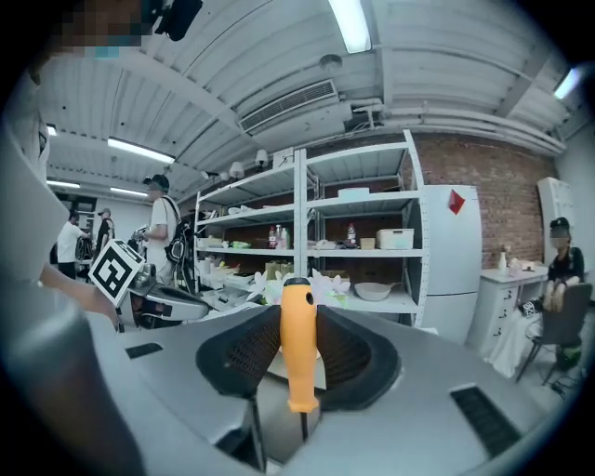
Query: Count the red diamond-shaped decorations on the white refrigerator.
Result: Just one.
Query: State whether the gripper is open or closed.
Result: The gripper is closed around an orange-handled tool.
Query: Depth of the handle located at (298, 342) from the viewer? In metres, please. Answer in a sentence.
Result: I'd estimate 0.09m.
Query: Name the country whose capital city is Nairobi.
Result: Kenya
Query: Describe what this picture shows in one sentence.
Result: A wide-angle wrist or gripper view shows an orange-handled tool held upright between two black gripper fingers, with white storage shelves, a brick wall and several people in the room behind.
